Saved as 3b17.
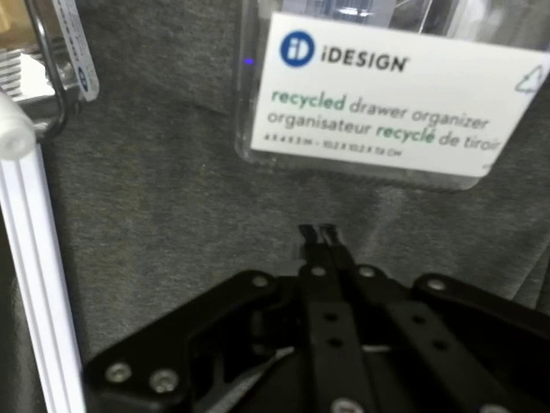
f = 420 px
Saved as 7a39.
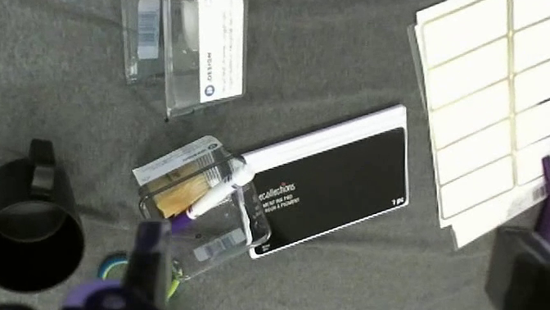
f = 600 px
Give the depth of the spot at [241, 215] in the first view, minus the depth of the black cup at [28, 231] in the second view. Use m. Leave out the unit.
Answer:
-0.31
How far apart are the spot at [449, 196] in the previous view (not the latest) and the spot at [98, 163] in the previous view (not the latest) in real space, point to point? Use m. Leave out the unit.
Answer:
0.19
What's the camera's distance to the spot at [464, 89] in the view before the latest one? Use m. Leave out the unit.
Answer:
0.13
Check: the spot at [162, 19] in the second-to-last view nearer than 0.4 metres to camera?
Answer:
yes
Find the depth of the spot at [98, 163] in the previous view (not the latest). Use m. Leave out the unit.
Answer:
0.21
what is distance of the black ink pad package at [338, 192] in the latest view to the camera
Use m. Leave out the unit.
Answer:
0.68
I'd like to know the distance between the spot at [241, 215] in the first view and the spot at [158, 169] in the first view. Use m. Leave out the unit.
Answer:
0.05
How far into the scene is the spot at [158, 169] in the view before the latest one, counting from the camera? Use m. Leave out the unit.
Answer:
0.22
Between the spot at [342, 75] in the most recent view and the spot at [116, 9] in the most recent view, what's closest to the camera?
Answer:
spot at [116, 9] in the most recent view
